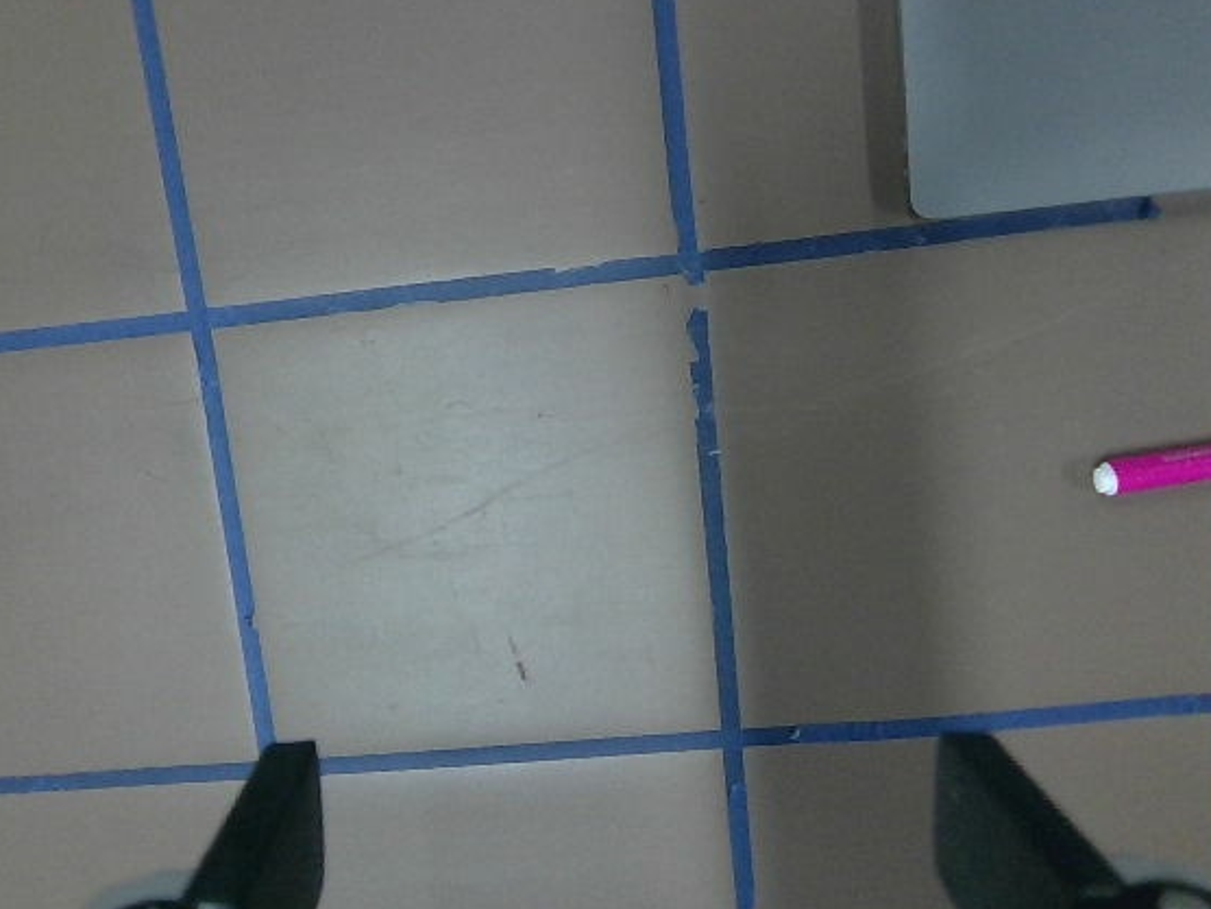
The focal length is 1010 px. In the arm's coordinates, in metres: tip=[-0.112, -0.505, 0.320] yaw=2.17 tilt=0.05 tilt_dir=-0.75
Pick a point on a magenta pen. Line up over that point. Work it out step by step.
Magenta pen: at (1179, 467)
Spot straight below the gripper: (611, 429)
Gap right in the picture ≈ 0.257 m
Gap up in the picture ≈ -0.018 m
Picture right, in the arm's axes = (cos(yaw), sin(yaw)) = (cos(2.17), sin(2.17)) = (-0.564, 0.826)
Picture up, in the arm's axes = (-sin(yaw), cos(yaw)) = (-0.826, -0.564)
Move = gap right · picture right + gap up · picture up = 0.257 · (-0.564, 0.826) + (-0.018) · (-0.826, -0.564) = (-0.130, 0.222) m
Goal = tip + move = (-0.112, -0.505) + (-0.130, 0.222) = (-0.242, -0.283) m
Distance to move = √((-0.130)² + 0.222²) = 0.257 m
Already lined up (within 0.02 m)? 0.257 ≥ 0.02, so no
